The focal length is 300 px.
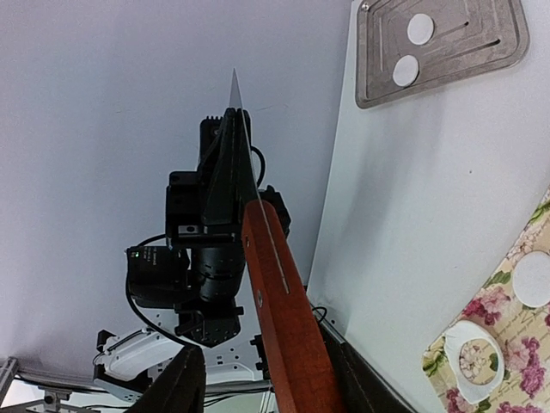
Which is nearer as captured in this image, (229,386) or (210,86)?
(210,86)

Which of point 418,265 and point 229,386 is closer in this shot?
point 418,265

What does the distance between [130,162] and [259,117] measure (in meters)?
0.268

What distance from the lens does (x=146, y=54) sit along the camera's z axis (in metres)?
0.476

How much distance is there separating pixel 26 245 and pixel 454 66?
815 millimetres

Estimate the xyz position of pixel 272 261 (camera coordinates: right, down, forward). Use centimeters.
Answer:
(0.2, 2.3, 12.4)

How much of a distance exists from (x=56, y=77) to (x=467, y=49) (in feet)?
2.229

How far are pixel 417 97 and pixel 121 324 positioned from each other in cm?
72.0

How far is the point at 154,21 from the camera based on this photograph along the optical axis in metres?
0.464

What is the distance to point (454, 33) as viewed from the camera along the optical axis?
309 millimetres

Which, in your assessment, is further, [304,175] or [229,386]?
[229,386]

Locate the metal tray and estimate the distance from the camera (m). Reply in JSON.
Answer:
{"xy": [498, 47], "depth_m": 0.245}

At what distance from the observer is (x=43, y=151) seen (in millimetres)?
449

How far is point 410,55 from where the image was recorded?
0.395 metres

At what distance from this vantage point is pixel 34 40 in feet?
1.271

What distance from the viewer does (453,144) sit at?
0.328 m

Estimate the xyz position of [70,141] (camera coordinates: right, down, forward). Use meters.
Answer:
(-0.373, -0.123, 0.465)

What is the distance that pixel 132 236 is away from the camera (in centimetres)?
54.2
